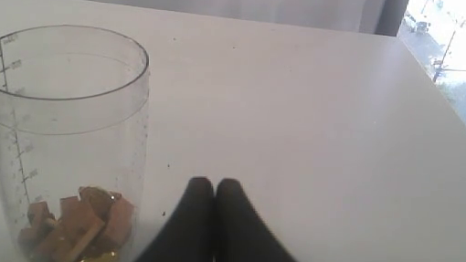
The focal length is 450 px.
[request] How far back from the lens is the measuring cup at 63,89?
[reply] Approx. 264 mm
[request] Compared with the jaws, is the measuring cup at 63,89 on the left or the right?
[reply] Left
